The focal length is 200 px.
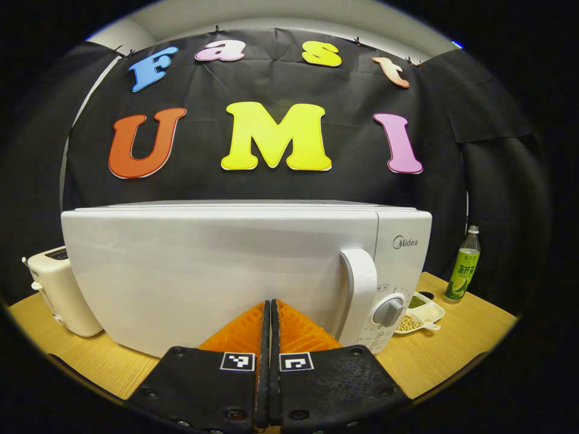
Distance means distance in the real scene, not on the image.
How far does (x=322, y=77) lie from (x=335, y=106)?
17.6 cm

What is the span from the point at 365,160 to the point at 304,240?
544 millimetres

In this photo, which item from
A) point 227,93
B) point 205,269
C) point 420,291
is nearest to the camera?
point 205,269

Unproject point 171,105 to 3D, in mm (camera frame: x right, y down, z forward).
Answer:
(-402, -456, 476)

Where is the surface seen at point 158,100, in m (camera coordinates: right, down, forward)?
(-0.465, -0.500, 0.461)

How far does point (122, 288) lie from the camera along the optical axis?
110 mm

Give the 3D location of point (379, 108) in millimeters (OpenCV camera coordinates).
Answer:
(356, -470, 576)

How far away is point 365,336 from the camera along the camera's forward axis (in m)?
0.155

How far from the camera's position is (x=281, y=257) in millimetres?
130

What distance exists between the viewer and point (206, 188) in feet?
1.686

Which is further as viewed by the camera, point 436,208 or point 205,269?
point 436,208

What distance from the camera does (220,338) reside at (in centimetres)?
8.2

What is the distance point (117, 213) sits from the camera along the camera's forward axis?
0.107 m

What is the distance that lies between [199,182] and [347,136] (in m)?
0.492

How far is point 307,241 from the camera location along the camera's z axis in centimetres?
13.1

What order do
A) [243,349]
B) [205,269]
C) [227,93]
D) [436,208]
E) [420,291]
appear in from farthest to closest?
1. [436,208]
2. [227,93]
3. [420,291]
4. [205,269]
5. [243,349]

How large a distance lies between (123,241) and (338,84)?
82.7cm

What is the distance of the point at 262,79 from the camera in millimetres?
525

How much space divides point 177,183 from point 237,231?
0.493m

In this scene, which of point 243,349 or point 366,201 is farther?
point 366,201

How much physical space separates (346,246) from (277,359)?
9.8 centimetres

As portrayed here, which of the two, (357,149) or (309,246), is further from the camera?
(357,149)

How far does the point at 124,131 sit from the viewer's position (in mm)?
432
